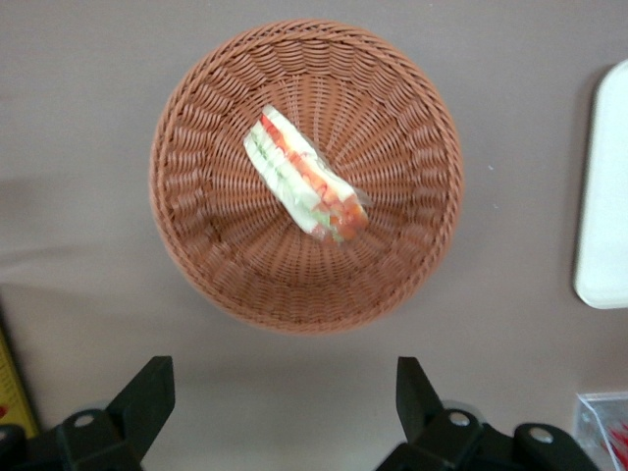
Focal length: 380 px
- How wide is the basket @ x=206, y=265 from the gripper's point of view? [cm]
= 29.0
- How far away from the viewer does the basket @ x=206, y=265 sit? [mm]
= 392
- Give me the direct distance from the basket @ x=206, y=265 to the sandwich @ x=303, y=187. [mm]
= 156
